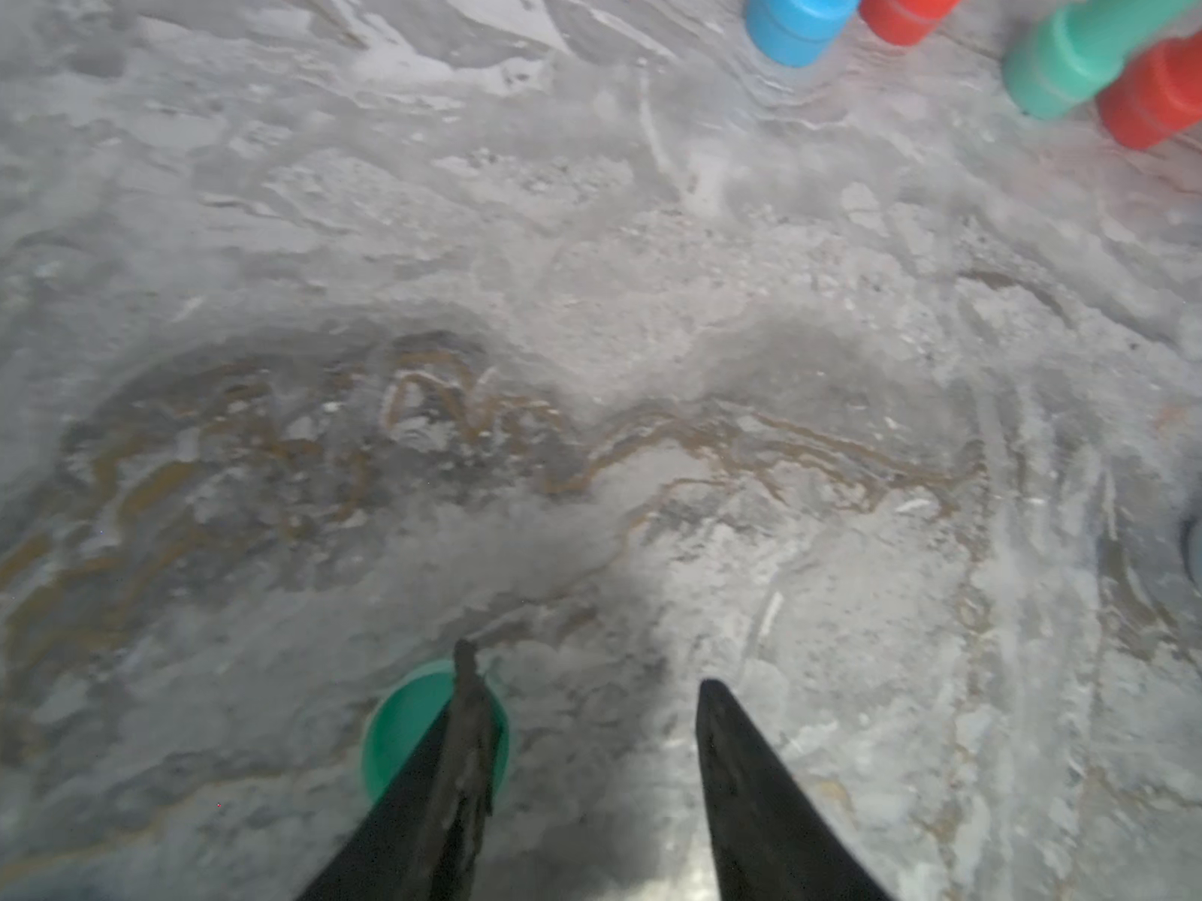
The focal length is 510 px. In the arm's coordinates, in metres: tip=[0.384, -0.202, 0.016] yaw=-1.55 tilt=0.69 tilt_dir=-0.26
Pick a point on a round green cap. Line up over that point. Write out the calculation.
Round green cap: pixel (403, 724)
Going straight down, the gripper lands at: (587, 697)
Gap right in the image ≈ -0.035 m
Gap up in the image ≈ -0.001 m
Image right, in the arm's axes = (cos(yaw), sin(yaw)) = (cos(-1.55), sin(-1.55)) = (0.021, -1.000)
Image up, in the arm's axes = (-sin(yaw), cos(yaw)) = (1.000, 0.021)
Move = gap right × image right + gap up × image up = -0.035 × (0.021, -1.000) + (-0.001) × (1.000, 0.021) = (-0.002, 0.035) m
New position = tip + move = (0.384, -0.202) + (-0.002, 0.035) = (0.382, -0.167) m
Distance to move = √((-0.002)² + 0.035²) = 0.035 m
Lined up before moving (within 0.02 m)? 0.035 ≥ 0.02, so no
